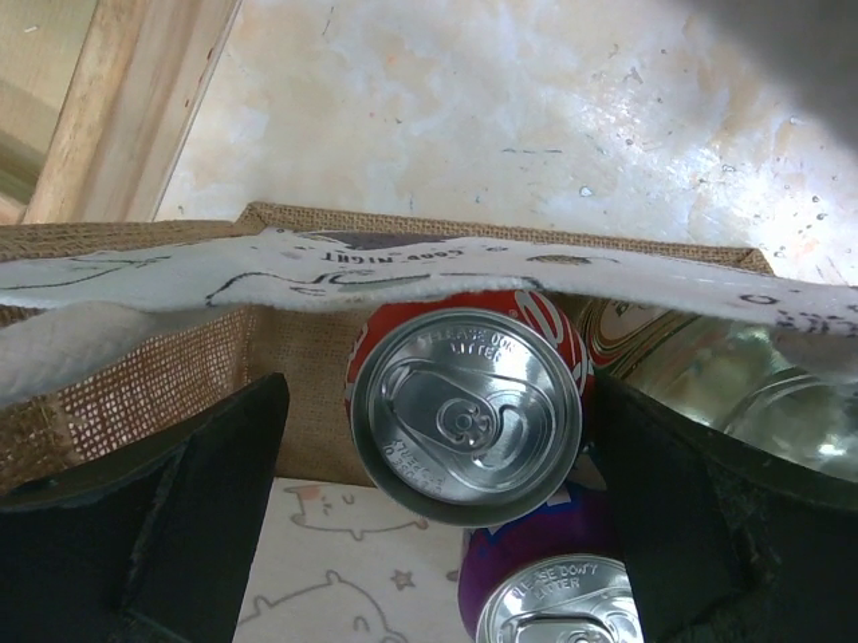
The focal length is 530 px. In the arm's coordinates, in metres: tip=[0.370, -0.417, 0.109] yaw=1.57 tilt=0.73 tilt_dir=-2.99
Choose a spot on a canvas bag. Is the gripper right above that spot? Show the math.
Canvas bag: at (136, 331)
Going straight down, the gripper lands at: (439, 389)
Error right in the image ≈ -0.032 m
Error up in the image ≈ 0.028 m
Image right, in the arm's axes = (cos(yaw), sin(yaw)) = (cos(1.57), sin(1.57)) = (0.001, 1.000)
Image up, in the arm's axes = (-sin(yaw), cos(yaw)) = (-1.000, 0.001)
Move = error right × image right + error up × image up = -0.032 × (0.001, 1.000) + 0.028 × (-1.000, 0.001) = (-0.028, -0.032) m
Target = tip + move = (0.370, -0.417) + (-0.028, -0.032) = (0.342, -0.449) m
Distance to move = √((-0.028)² + (-0.032)²) = 0.043 m
Lined up (within 0.02 m)? 0.043 ≥ 0.02, so no
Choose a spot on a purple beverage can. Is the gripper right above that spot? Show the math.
Purple beverage can: at (543, 576)
Going straight down, the gripper lands at: (439, 389)
Error right in the image ≈ 0.030 m
Error up in the image ≈ -0.041 m
Image right, in the arm's axes = (cos(yaw), sin(yaw)) = (cos(1.57), sin(1.57)) = (0.001, 1.000)
Image up, in the arm's axes = (-sin(yaw), cos(yaw)) = (-1.000, 0.001)
Move = error right × image right + error up × image up = 0.030 × (0.001, 1.000) + (-0.041) × (-1.000, 0.001) = (0.041, 0.030) m
Target = tip + move = (0.370, -0.417) + (0.041, 0.030) = (0.411, -0.387) m
Distance to move = √(0.041² + 0.030²) = 0.051 m
Lined up (within 0.02 m)? 0.051 ≥ 0.02, so no
